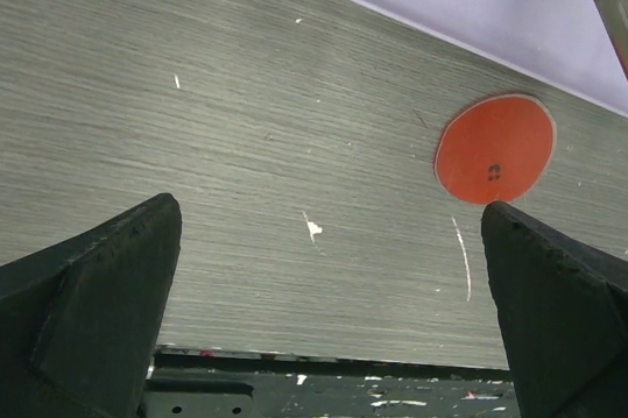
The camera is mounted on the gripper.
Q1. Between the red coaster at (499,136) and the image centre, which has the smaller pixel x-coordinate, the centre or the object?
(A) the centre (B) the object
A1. (A) the centre

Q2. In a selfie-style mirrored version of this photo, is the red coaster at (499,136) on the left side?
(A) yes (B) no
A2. (A) yes

